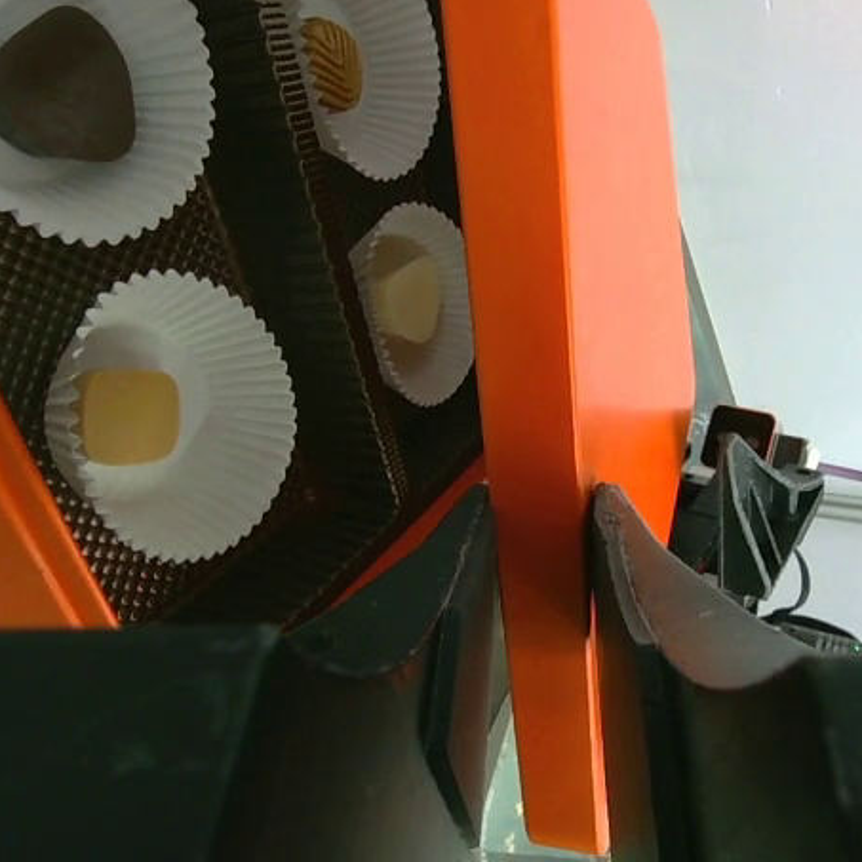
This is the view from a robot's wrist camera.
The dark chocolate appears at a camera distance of 17 cm.
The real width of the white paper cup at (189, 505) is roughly 7 cm.
